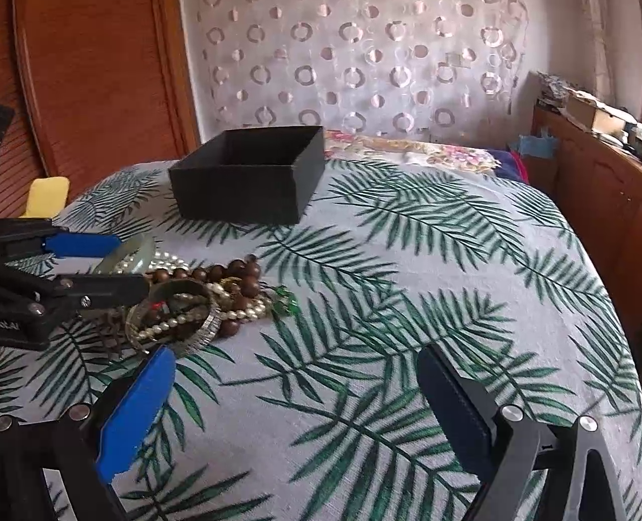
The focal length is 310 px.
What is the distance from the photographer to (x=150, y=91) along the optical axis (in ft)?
3.395

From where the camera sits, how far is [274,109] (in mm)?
2038

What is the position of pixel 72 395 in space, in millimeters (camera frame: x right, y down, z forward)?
(-158, 88, 137)

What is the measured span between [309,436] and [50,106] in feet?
3.615

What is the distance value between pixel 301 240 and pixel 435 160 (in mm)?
1108

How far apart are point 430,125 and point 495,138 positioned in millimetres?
473

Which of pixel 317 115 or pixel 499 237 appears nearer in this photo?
pixel 499 237

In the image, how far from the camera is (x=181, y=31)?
1.652m

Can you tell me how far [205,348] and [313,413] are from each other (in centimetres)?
7.8

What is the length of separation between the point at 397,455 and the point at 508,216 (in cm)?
25.9

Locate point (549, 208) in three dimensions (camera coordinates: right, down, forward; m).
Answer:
(0.268, -0.060, 0.287)

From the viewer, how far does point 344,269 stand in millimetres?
226

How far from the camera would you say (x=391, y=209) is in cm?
29.0

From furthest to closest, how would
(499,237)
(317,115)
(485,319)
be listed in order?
(317,115) → (499,237) → (485,319)

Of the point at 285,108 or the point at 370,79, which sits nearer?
the point at 370,79

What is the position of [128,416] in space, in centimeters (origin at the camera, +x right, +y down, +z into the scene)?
(-5.3, 4.4, 6.7)

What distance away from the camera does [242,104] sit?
2043mm

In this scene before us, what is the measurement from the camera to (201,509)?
0.098m

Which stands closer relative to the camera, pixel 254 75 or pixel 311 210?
pixel 311 210

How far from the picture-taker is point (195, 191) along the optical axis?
10.54 inches

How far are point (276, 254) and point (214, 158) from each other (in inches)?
6.72

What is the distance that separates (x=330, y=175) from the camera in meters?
0.356

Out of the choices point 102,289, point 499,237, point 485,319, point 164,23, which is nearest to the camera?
point 102,289
